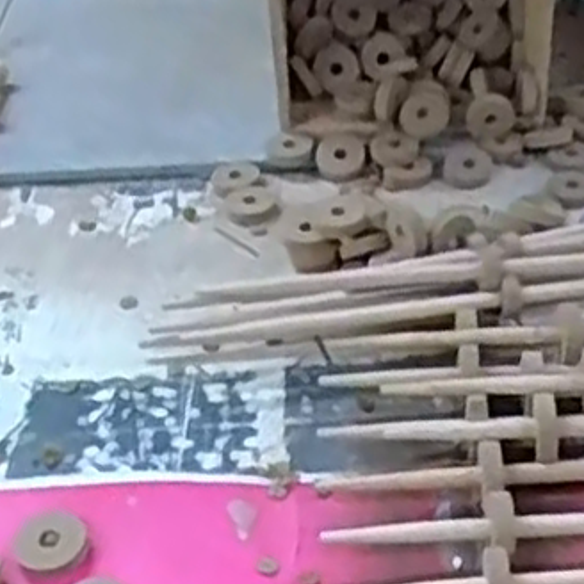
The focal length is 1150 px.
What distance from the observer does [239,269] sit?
766 millimetres

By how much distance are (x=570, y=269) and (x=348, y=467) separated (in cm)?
18.6

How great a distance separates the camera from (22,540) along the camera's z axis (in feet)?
1.844

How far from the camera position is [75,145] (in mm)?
893

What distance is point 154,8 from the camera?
1074 mm

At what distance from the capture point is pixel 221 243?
78.5cm

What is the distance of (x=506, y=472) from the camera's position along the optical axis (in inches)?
22.01

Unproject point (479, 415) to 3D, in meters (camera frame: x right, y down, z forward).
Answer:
(0.097, 0.064, 0.584)

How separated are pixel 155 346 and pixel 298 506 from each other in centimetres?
15.6

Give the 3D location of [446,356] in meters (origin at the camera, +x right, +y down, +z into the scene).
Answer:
(0.089, 0.038, 0.656)

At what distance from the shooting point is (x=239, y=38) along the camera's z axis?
101.3 centimetres

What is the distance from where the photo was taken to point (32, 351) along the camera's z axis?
0.709 meters

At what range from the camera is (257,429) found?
634 millimetres

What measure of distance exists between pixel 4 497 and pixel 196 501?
0.098 meters

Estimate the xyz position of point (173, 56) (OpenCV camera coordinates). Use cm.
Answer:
(-9.9, -19.9, 99.6)
